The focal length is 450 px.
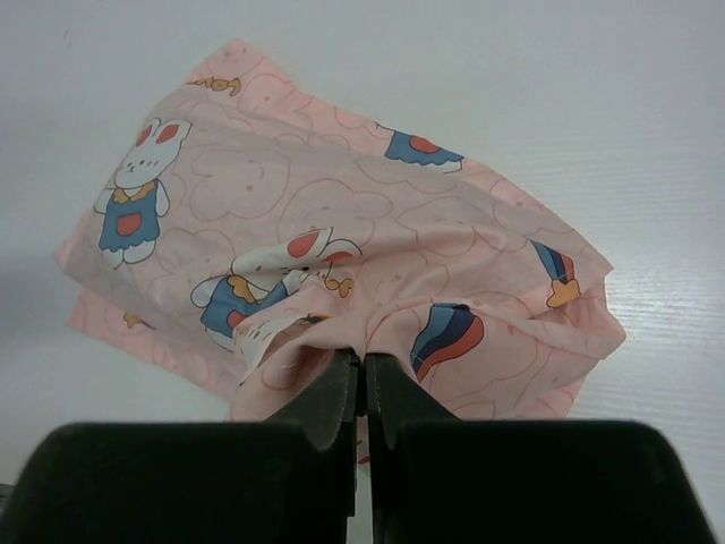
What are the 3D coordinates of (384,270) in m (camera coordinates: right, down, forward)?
(0.008, -0.001, 0.250)

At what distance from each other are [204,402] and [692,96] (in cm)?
43.5

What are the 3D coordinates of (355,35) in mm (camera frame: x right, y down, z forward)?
(-12, -198, 378)

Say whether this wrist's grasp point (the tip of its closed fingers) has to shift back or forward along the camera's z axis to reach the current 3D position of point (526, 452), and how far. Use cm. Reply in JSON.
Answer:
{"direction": "back", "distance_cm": 11.4}

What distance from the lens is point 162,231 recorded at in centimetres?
31.0

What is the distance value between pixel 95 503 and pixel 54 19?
616mm

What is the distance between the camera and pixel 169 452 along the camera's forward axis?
0.035m

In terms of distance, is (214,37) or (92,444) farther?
(214,37)

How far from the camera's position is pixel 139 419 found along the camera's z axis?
0.394m

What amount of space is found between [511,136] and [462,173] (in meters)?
0.048

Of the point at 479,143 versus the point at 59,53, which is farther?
the point at 59,53

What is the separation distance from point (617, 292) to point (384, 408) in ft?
0.918

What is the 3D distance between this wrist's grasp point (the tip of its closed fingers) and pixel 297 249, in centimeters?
11.3

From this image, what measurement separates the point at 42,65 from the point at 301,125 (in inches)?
12.85

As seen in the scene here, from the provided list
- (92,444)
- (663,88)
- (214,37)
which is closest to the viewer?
(92,444)

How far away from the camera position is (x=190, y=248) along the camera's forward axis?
11.63 inches

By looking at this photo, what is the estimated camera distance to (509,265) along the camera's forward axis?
0.232 m

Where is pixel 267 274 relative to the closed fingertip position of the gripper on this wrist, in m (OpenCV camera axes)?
(-0.056, -0.022, 0.108)

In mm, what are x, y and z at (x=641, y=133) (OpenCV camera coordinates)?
(192, -98, 320)

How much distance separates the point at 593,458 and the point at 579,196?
0.324 meters

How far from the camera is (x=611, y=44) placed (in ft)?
1.083

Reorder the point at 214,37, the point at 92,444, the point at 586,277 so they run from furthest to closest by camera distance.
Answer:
the point at 214,37
the point at 586,277
the point at 92,444

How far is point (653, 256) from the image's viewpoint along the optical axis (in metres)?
0.309

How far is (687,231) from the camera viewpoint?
307mm

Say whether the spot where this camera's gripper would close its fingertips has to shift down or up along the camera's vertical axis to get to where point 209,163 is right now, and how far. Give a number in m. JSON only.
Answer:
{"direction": "up", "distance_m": 0.101}

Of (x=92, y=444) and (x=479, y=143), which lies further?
(x=479, y=143)

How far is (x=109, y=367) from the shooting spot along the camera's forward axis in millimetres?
410
